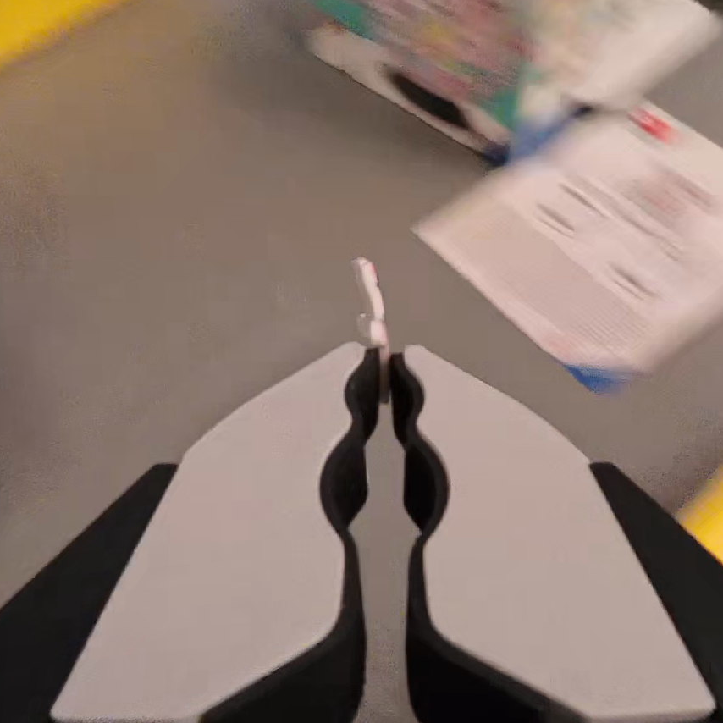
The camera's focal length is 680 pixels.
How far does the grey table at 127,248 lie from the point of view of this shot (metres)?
0.426 metres.
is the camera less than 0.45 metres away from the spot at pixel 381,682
Yes.
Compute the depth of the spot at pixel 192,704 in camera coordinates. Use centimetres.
6.4 centimetres.
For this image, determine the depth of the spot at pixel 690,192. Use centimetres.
42.8 centimetres.
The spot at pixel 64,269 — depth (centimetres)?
41.8 centimetres.
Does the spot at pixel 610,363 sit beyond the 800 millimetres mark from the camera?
No.
